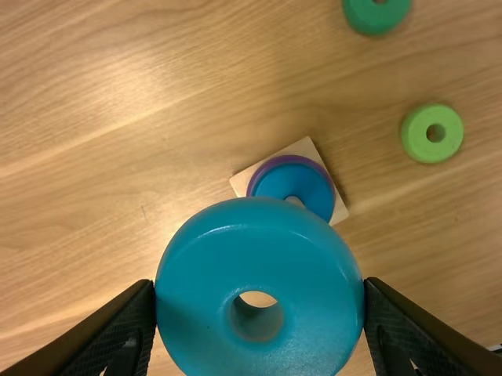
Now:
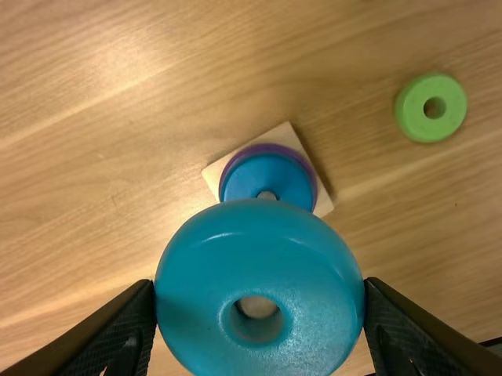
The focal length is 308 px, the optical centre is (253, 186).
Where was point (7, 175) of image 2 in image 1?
[45, 184]
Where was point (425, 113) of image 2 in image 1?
[427, 138]
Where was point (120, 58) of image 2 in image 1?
[157, 82]
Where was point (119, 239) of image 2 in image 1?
[146, 246]
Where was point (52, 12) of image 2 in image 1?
[99, 42]
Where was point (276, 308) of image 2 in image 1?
moved
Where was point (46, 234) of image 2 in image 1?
[77, 241]
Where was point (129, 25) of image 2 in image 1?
[167, 54]
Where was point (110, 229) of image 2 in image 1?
[138, 237]
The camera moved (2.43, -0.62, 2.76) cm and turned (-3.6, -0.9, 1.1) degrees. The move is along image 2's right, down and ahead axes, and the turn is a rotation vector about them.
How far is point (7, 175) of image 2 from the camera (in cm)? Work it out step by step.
In image 1: (45, 184)
Lens distortion: small
Without the rotation = (45, 184) rotated by (3.6, 0.9, -1.1) degrees = (51, 169)
Parallax in x = 51 − 7 = 44 px
Pixels from centre = 51 − 253 = -202 px
Depth = (focal length × move right − pixels from centre × move ahead) / parallax = (308 × 2.43 − (-202) × 2.76) / 44 = (748.44 − (-557.52)) / 44 = 1305.96 / 44 = 29.7 cm
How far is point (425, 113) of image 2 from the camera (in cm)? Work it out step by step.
In image 1: (427, 138)
Lens distortion: small
Without the rotation = (427, 138) rotated by (3.6, 0.9, -1.1) degrees = (434, 114)
Parallax in x = 434 − 425 = 9 px, too small to triangulate
Depth by eye ≈ 24.8 cm
